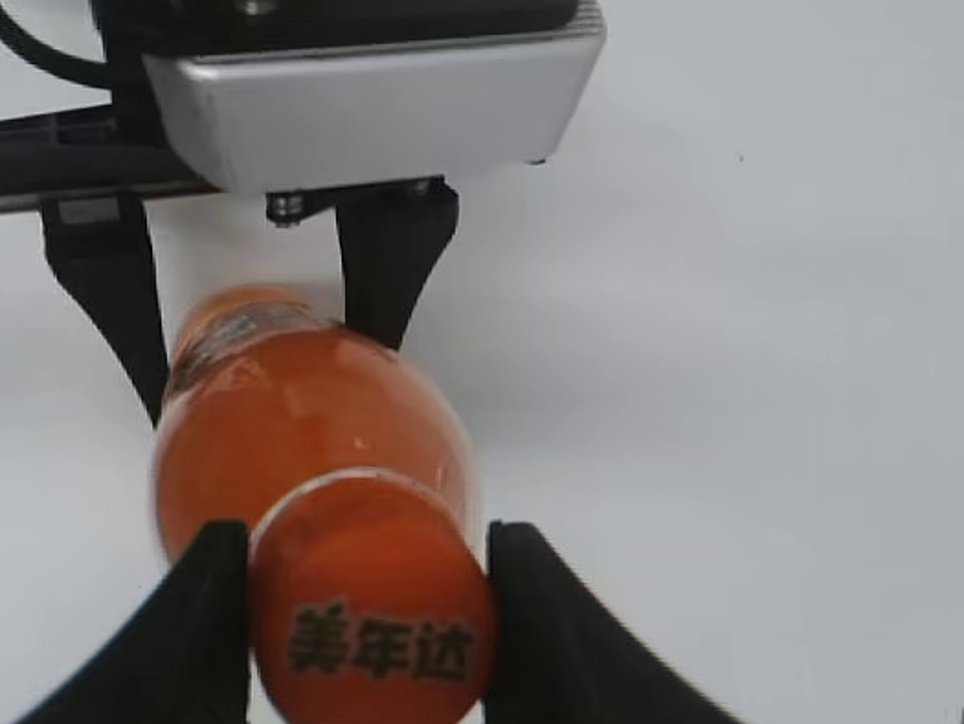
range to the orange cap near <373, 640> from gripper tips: 1.6 cm
